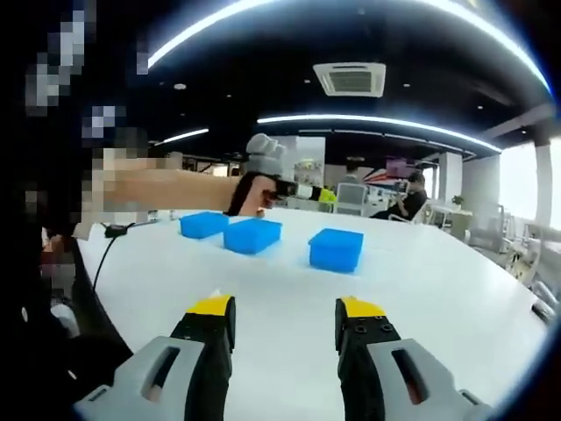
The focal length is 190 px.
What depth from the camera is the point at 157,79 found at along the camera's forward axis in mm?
1902

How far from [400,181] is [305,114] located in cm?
240.5

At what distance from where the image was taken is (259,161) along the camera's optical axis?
1.028 feet

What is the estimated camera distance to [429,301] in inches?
9.25

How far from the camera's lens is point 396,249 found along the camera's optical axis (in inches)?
20.62

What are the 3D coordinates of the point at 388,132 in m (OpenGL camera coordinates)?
(2.806, 2.152, -4.127)

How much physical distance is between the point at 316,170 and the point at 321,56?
9.045ft

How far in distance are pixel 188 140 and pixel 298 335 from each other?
5.449 m

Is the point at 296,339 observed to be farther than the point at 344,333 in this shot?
Yes

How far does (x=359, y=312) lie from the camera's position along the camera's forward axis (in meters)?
0.083

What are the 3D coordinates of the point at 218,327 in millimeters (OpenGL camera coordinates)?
(-32, -55, -70)

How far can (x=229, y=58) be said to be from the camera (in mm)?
1794

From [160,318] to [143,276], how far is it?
14.2 centimetres

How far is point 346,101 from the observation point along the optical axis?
9.230ft

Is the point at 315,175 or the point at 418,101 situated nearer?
the point at 418,101

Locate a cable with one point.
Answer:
(114, 232)

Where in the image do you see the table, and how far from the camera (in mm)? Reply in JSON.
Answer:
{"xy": [421, 289], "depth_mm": 279}

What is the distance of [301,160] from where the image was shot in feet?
14.454

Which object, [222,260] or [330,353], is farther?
[222,260]
